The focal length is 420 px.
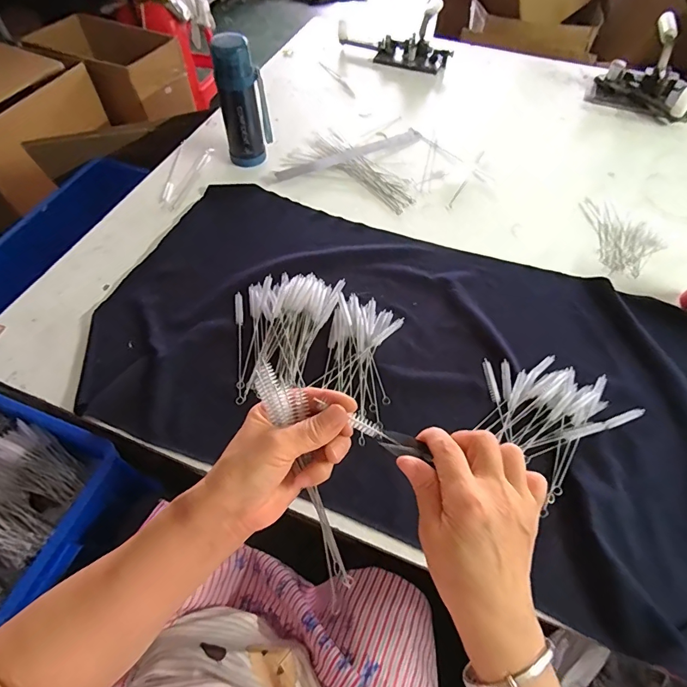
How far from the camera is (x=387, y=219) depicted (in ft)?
2.376

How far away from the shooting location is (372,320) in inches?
23.03

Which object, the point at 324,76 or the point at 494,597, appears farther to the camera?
the point at 324,76

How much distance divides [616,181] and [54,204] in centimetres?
118.3

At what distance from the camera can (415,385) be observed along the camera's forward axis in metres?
0.563

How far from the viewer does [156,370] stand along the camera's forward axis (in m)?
0.541

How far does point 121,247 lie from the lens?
2.200 ft

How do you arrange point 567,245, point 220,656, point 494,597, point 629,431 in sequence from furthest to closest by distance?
1. point 567,245
2. point 629,431
3. point 220,656
4. point 494,597

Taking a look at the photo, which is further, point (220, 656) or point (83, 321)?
point (83, 321)

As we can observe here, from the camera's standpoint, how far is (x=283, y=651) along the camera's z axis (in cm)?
48.7

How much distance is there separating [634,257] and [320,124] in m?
0.626

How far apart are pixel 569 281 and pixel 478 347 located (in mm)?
198

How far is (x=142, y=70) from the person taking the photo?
4.679ft

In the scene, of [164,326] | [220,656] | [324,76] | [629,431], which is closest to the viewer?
[220,656]

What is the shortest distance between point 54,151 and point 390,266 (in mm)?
910

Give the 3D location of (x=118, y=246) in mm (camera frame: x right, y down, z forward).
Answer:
(-364, -157, 672)

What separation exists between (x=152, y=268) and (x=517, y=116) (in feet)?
2.682

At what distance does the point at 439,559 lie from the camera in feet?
0.875

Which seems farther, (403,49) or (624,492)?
(403,49)

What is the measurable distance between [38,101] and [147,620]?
152.9 centimetres

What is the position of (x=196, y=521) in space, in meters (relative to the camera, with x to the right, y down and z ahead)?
(-0.099, 0.120, 0.279)

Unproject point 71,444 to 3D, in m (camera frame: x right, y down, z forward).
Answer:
(-0.461, 0.171, 0.698)

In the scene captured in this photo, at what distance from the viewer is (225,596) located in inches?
22.39
